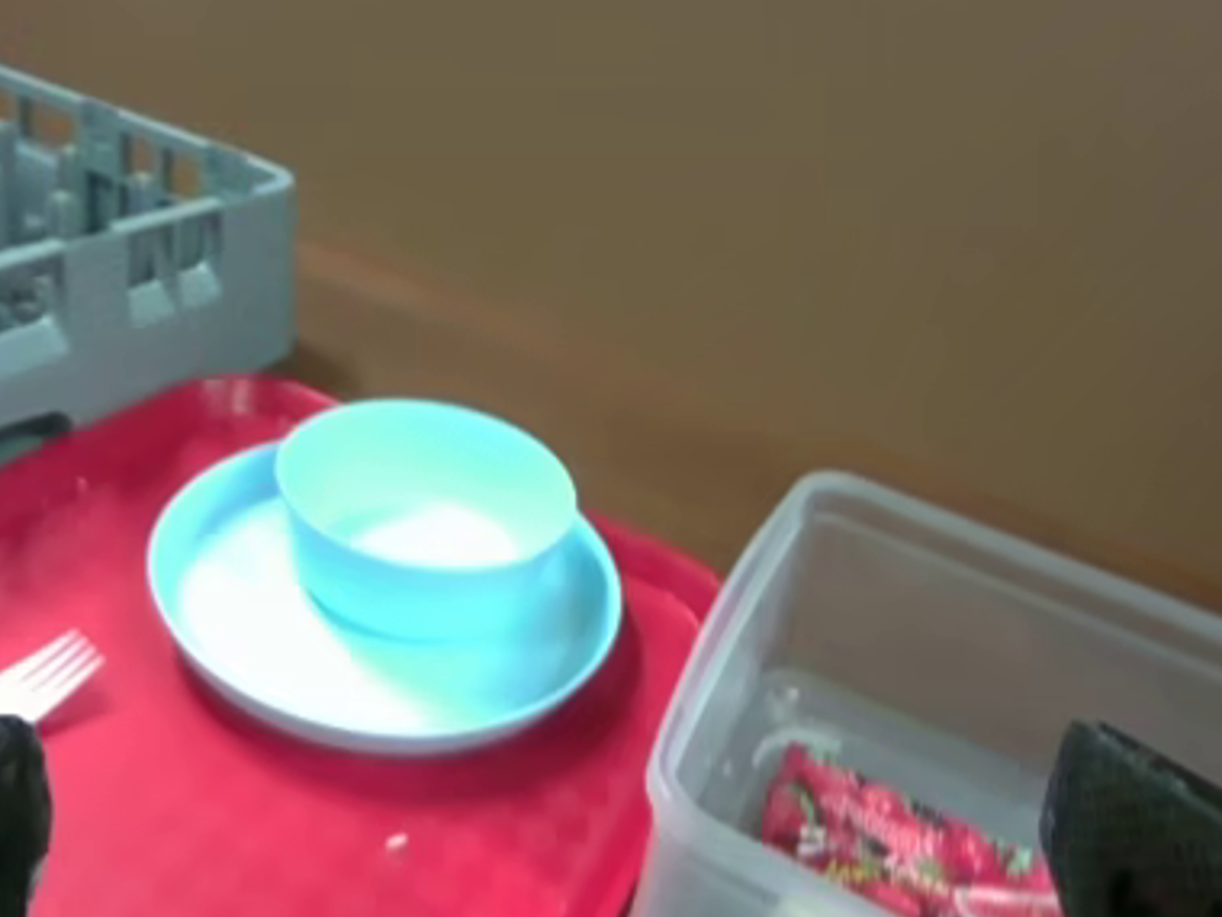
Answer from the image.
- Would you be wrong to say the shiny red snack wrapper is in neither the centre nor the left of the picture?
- no
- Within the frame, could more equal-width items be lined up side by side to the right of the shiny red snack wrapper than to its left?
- no
